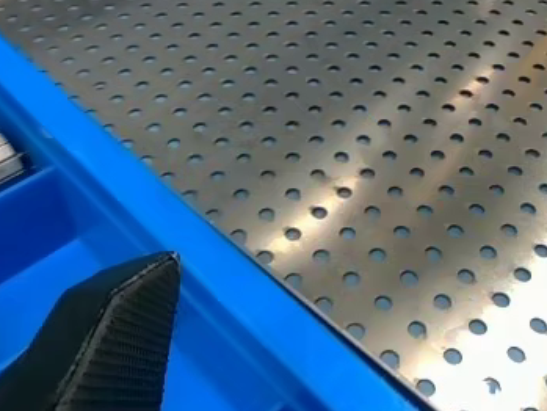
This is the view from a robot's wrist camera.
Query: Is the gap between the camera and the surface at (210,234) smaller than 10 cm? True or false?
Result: False.
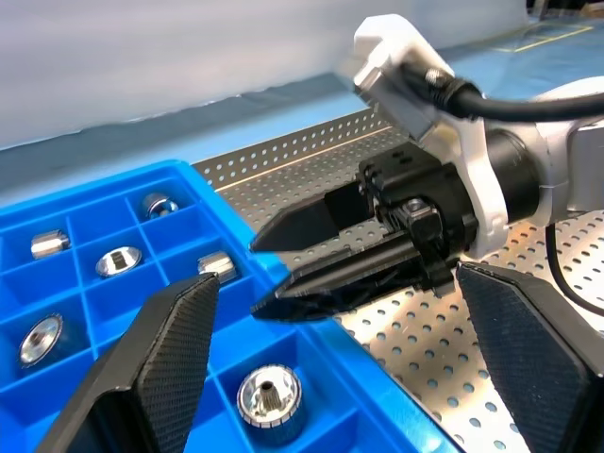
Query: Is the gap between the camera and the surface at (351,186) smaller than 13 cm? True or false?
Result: False.
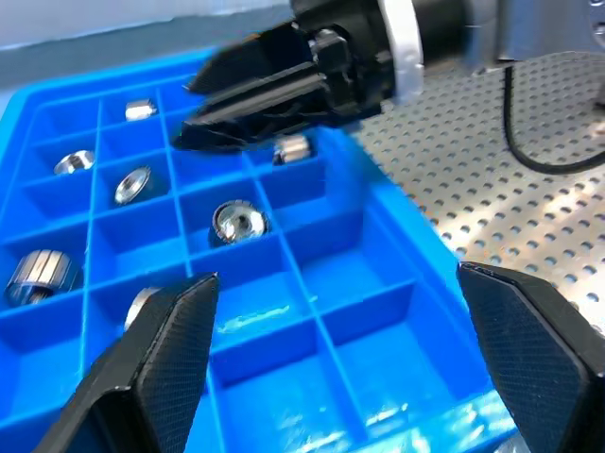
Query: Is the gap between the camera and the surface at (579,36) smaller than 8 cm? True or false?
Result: False.
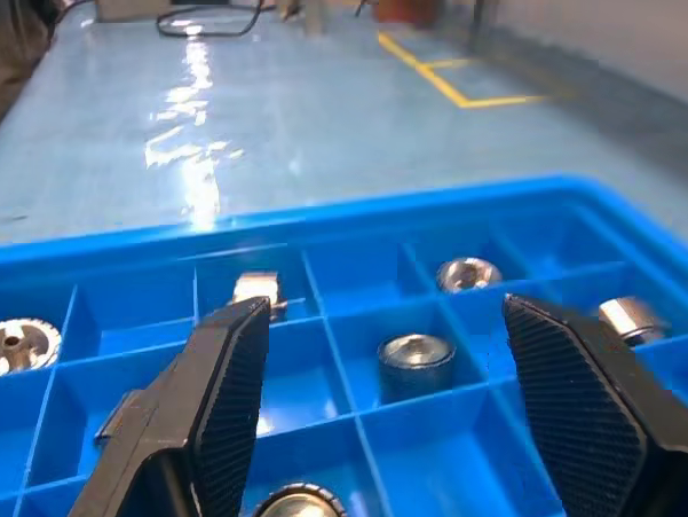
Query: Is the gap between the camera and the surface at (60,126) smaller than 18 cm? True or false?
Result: False.
